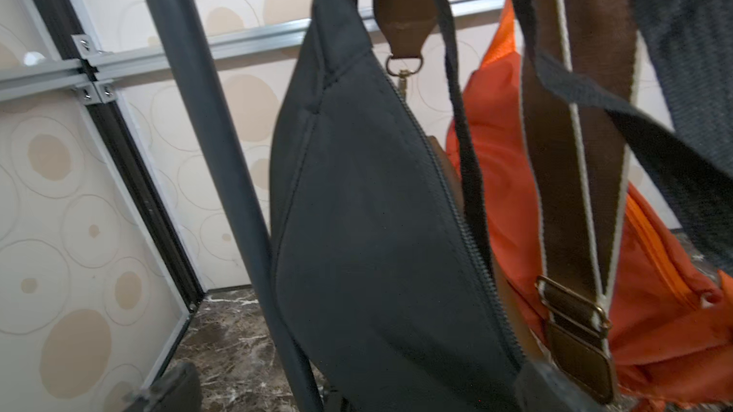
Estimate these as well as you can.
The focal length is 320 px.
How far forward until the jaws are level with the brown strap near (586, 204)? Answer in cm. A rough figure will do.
8 cm
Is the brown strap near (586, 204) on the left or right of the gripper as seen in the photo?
right
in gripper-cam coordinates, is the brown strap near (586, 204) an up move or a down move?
up
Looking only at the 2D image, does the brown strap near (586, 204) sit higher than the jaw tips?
yes
